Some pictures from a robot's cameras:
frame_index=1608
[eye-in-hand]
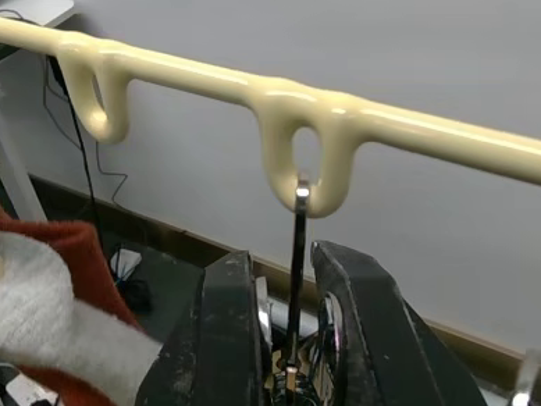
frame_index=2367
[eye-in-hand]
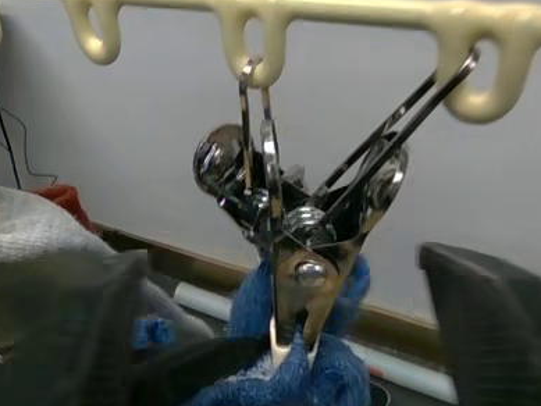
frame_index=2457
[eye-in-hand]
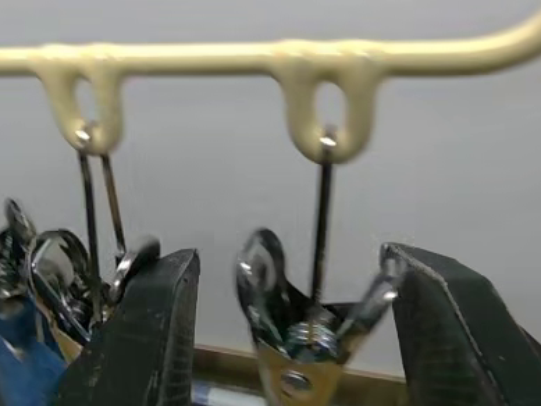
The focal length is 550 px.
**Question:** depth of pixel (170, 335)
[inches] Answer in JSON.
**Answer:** {"answer_in": 2.9}

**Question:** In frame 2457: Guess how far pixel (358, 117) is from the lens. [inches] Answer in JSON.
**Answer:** {"answer_in": 5.7}

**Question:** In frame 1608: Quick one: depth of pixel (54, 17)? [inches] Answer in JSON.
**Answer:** {"answer_in": 37.1}

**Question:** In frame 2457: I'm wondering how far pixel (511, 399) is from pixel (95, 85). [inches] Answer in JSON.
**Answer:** {"answer_in": 5.1}

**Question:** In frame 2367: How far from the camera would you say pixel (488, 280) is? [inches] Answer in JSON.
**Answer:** {"answer_in": 3.4}

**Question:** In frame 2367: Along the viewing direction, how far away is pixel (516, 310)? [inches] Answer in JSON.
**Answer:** {"answer_in": 3.1}

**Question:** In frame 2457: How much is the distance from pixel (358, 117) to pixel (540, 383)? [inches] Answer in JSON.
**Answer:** {"answer_in": 3.5}

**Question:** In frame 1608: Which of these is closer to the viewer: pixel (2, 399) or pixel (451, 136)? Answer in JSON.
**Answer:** {"answer": "pixel (451, 136)"}

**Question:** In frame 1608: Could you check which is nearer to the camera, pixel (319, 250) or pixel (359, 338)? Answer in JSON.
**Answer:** {"answer": "pixel (359, 338)"}

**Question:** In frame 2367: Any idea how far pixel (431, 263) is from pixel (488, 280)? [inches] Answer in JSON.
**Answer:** {"answer_in": 0.9}

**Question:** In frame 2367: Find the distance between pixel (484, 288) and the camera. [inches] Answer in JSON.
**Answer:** {"answer_in": 3.4}

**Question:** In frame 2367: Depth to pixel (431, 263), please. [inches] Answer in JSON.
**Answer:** {"answer_in": 4.3}

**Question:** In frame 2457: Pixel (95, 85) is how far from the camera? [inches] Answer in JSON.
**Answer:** {"answer_in": 6.0}

